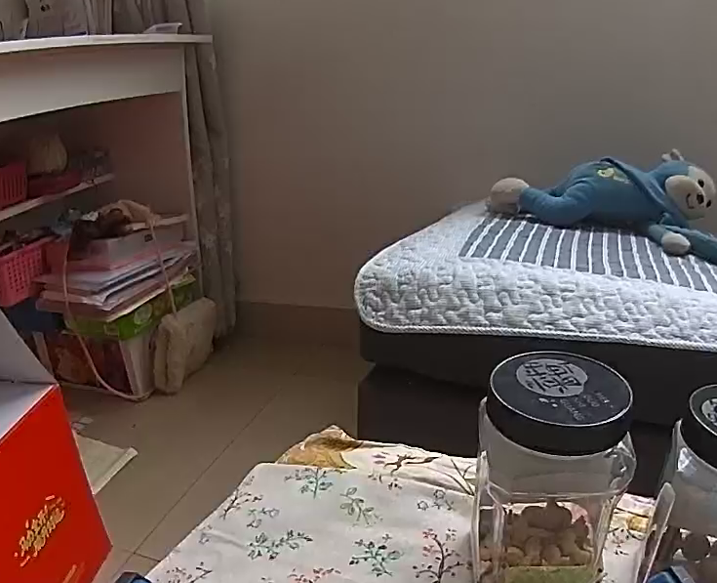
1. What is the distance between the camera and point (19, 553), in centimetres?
57.9 cm.
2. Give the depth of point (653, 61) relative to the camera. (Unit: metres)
1.002 m.
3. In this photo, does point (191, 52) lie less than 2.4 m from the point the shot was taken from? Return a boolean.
True
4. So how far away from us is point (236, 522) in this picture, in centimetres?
47.3 cm.
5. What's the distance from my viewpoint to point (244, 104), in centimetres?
131.1 cm.
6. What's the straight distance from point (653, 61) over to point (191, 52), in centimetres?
92.9 cm.
